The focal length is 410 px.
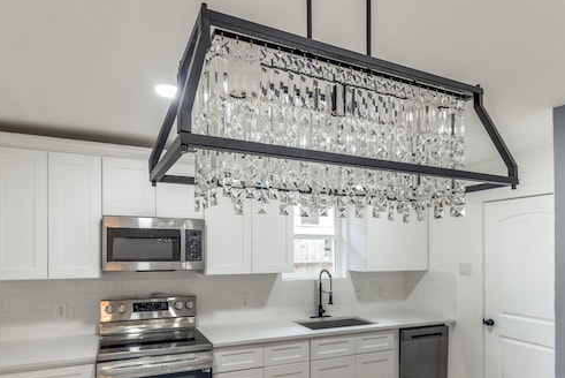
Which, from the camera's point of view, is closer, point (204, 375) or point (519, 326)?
point (204, 375)

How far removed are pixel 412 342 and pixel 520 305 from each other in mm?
935

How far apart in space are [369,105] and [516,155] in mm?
2847

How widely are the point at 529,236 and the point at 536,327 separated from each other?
2.37ft

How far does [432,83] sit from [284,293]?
2.97 m

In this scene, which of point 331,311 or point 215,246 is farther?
point 331,311

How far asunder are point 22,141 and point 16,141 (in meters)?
0.03

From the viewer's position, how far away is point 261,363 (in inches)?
120

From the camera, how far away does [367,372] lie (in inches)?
137

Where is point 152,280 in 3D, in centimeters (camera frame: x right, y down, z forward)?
(-105, 74, 328)

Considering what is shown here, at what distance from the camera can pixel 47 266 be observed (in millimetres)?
2698

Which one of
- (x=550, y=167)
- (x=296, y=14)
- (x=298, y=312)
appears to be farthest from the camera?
(x=298, y=312)

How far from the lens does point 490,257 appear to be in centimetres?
375

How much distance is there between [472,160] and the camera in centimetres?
396

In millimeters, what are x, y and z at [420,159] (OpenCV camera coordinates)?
(443, -94, 1345)

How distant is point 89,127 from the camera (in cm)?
280

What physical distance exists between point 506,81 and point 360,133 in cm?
116

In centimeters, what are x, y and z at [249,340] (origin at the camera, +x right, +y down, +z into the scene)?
(-25, 110, 298)

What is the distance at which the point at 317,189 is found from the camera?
4.52 ft

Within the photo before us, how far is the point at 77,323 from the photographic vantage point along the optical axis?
9.97ft

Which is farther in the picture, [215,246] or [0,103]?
[215,246]

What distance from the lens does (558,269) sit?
2.40 metres

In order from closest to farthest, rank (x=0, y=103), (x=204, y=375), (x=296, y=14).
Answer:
1. (x=296, y=14)
2. (x=0, y=103)
3. (x=204, y=375)
